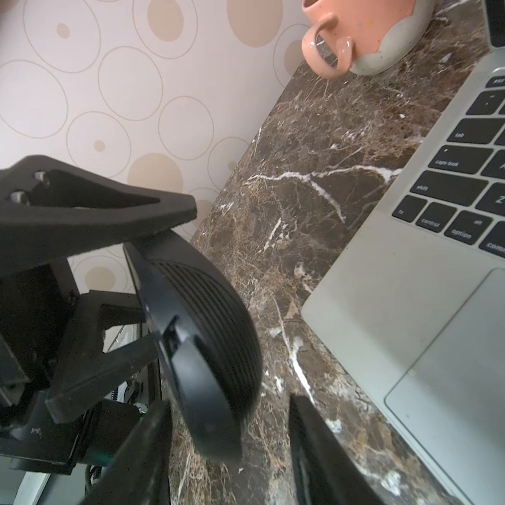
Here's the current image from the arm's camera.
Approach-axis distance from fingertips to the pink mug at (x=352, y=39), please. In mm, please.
about 250 mm
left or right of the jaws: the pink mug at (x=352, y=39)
right
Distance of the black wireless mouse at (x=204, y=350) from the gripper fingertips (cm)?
about 2.9 cm
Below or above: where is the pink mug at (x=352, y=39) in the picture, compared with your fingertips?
above
